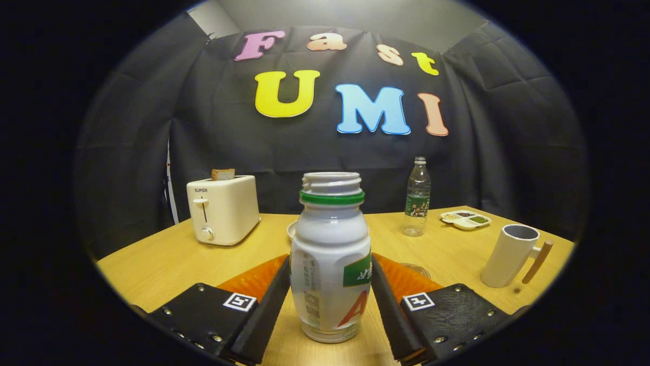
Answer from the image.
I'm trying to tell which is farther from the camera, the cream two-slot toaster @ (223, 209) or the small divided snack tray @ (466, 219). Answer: the small divided snack tray
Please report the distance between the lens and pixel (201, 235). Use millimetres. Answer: around 308 mm
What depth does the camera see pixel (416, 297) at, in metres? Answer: around 0.061 m
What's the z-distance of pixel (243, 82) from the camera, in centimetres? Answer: around 67.6 cm
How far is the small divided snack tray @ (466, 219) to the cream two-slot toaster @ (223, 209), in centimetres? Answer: around 69.2 cm
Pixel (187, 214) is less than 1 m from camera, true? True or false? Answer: true
